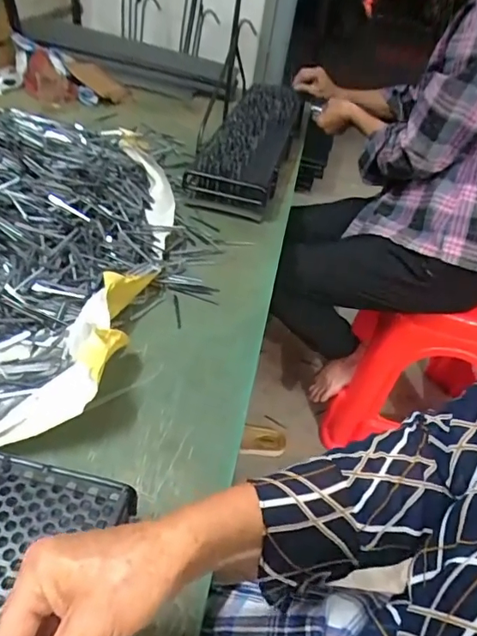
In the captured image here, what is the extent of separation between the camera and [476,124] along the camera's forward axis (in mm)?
864

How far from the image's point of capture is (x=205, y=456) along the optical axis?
50.5cm

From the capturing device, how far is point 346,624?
0.412 meters

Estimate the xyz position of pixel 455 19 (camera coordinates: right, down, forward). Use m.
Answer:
(0.358, -0.491, 0.810)

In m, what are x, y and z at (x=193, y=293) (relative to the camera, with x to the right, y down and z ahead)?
(-0.065, -0.036, 0.714)

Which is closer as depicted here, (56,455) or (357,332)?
(56,455)

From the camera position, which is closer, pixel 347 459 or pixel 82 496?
pixel 347 459

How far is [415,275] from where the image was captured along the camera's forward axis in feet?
3.041

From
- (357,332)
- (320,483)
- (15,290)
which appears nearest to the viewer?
(320,483)

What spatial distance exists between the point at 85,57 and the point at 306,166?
121.5cm

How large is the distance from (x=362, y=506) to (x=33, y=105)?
1.230 meters

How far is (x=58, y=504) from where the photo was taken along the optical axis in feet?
1.229

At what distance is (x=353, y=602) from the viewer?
0.428 metres

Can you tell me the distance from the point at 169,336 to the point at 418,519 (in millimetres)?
386

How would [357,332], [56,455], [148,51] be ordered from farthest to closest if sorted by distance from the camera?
[148,51] → [357,332] → [56,455]

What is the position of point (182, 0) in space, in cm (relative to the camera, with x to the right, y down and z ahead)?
(-20.9, -118.1, 185.0)

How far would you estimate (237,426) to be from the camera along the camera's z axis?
541 mm

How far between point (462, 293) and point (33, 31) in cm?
152.3

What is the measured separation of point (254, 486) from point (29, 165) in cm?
68.6

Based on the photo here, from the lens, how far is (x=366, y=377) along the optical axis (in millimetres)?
1145

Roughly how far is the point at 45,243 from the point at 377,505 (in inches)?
21.33

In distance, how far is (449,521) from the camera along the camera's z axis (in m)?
0.309

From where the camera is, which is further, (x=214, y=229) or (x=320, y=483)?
(x=214, y=229)
